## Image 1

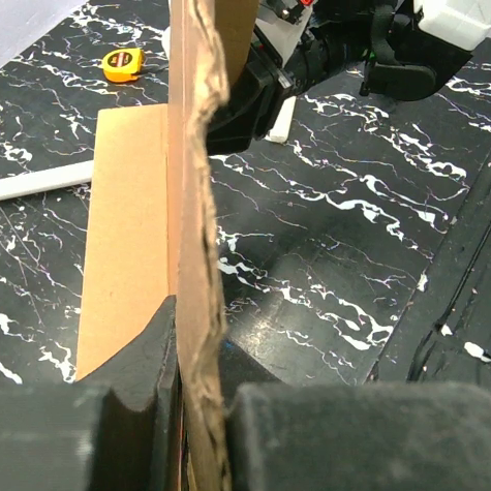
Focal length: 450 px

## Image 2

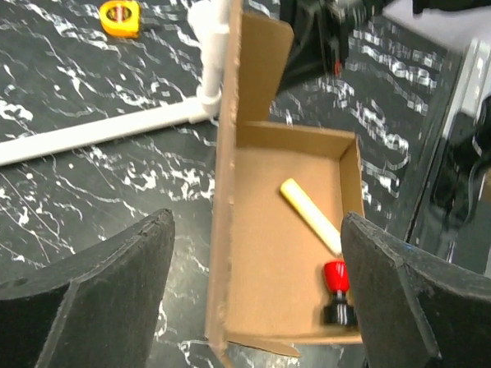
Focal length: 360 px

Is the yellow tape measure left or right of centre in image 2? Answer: Left
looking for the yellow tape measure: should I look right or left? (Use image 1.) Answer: Left
